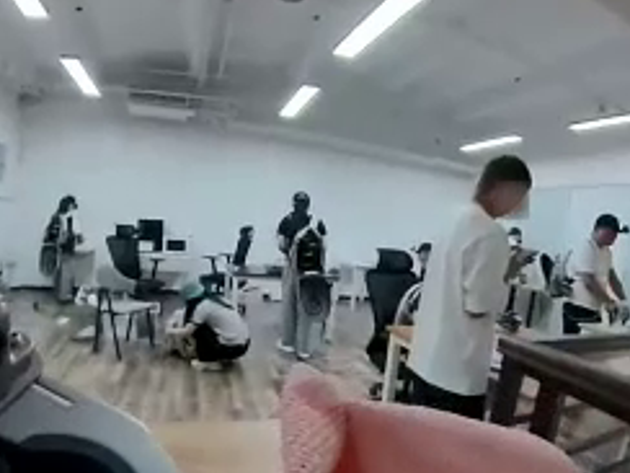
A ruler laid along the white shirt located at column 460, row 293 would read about 68.9 centimeters.
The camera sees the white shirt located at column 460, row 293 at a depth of 134.3 centimeters.
